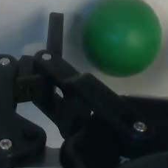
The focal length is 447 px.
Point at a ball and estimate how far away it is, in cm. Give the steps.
Position in the image: (121, 35)
Opposite edges: (82, 35), (161, 35)
Apparent size = 161 − 82 = 79 px
Real size ≈ 4.2 cm
Distance = focal length × real size ÷ apparent size = 447 × 4.2 ÷ 79 = 23.8 cm
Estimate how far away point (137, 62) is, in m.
0.23
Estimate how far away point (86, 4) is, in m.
0.25
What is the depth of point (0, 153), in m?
0.14
